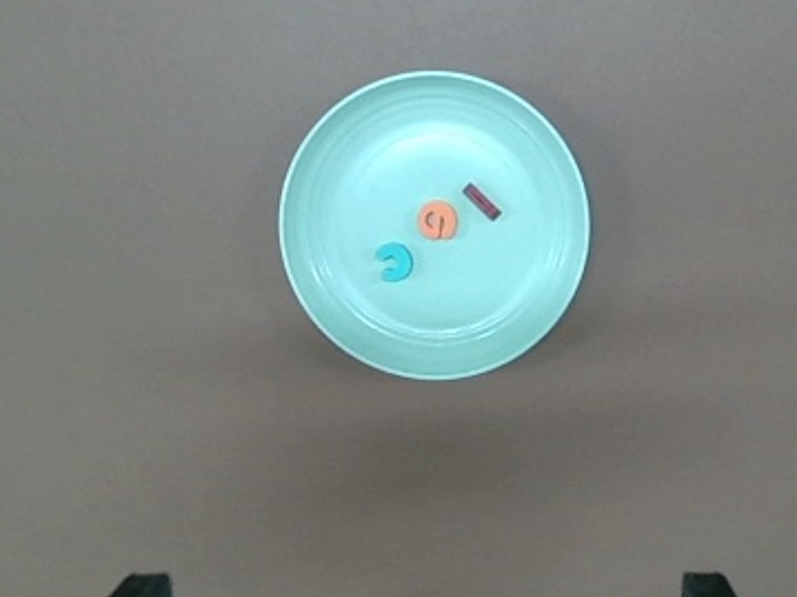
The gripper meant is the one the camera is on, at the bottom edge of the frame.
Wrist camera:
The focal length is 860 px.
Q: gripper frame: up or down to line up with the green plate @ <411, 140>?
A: up
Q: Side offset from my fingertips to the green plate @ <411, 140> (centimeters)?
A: left by 3.7
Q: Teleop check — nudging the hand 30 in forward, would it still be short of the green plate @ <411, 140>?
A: no
